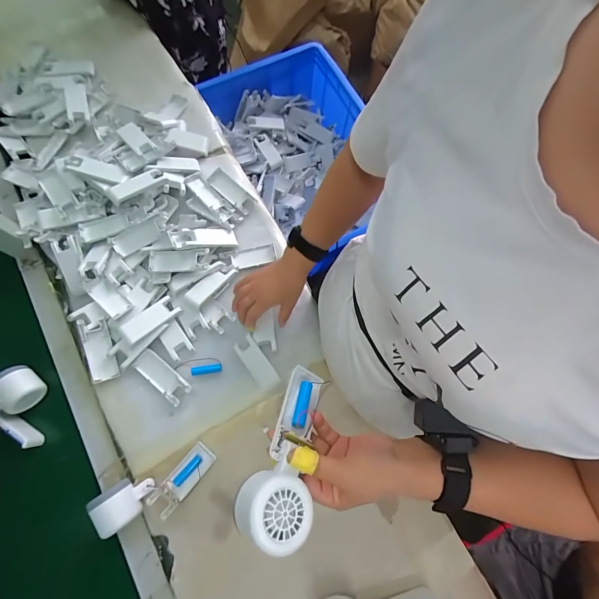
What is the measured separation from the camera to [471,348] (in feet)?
0.701

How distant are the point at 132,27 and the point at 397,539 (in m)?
1.100

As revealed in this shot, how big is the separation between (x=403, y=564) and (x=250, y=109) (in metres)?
1.018

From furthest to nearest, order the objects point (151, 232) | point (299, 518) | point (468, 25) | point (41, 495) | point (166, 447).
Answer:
point (41, 495) > point (151, 232) > point (166, 447) > point (299, 518) > point (468, 25)

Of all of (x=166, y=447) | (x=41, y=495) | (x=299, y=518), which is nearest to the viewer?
(x=299, y=518)

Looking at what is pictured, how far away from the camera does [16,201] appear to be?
0.591 meters

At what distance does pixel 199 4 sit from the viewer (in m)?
0.721

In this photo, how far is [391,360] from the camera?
0.337 m

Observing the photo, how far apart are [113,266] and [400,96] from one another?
50.3 cm

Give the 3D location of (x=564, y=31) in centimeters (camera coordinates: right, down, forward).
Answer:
(13.3, -13.5, 16.2)

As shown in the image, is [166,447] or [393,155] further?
[166,447]

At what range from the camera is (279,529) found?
0.259 metres

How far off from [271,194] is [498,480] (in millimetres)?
747

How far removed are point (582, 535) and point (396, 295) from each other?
270 mm

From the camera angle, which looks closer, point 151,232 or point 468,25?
point 468,25

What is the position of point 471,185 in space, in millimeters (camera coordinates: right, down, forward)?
(105, -69, 195)

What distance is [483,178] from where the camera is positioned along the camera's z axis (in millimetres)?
190

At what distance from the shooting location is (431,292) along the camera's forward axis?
0.749 ft

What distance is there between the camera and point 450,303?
0.721 ft

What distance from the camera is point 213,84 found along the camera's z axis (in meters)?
0.750

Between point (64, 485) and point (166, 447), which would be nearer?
point (166, 447)

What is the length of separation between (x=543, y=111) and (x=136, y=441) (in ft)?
1.975

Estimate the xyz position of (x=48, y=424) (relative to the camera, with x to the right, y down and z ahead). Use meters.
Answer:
(-0.416, 0.206, 0.532)
